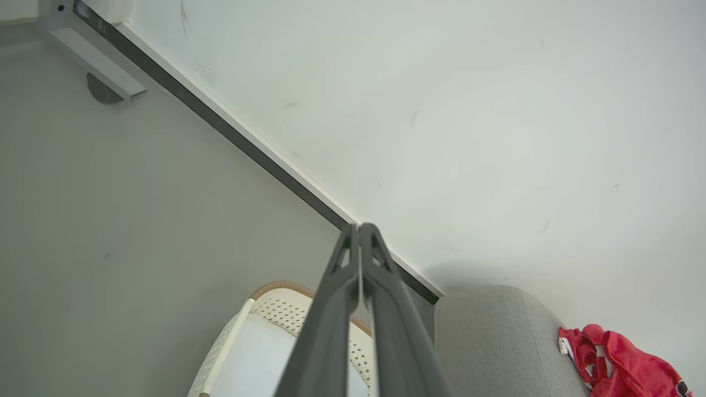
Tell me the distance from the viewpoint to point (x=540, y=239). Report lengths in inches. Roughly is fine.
Close to 27 inches.
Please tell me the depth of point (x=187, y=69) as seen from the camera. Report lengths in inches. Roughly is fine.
23 inches.
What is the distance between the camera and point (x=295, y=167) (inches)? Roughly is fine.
It's roughly 27 inches from the lens.
